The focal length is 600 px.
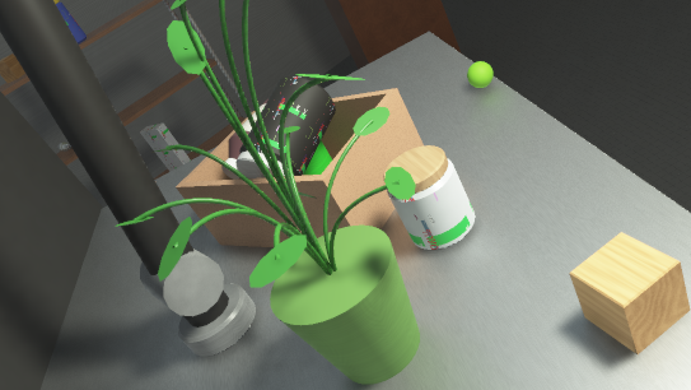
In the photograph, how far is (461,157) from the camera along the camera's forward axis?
841 millimetres

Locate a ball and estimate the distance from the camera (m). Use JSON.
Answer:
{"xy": [480, 74], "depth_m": 0.951}

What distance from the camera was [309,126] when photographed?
0.801 meters

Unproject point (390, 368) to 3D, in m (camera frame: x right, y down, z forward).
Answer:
(0.044, 0.169, 0.574)

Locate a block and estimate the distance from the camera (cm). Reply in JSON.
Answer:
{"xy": [631, 291], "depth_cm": 45.3}

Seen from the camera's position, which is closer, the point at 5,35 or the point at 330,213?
the point at 5,35

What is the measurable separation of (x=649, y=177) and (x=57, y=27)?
174.2 cm

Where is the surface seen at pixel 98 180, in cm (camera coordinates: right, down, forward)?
(-25.9, -1.5, 65.2)

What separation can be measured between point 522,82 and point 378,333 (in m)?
2.371

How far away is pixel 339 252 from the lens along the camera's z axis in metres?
0.584

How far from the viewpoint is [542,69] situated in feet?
8.836

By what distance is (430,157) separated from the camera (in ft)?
2.216

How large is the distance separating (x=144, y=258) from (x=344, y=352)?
28.0cm

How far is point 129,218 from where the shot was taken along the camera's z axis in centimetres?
66.9

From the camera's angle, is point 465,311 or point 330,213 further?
point 330,213

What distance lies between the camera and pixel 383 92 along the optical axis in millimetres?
835

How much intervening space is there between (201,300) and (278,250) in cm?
35.1

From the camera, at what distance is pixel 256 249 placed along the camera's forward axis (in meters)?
0.903

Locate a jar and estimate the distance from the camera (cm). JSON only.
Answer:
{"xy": [433, 200], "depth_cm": 65.8}
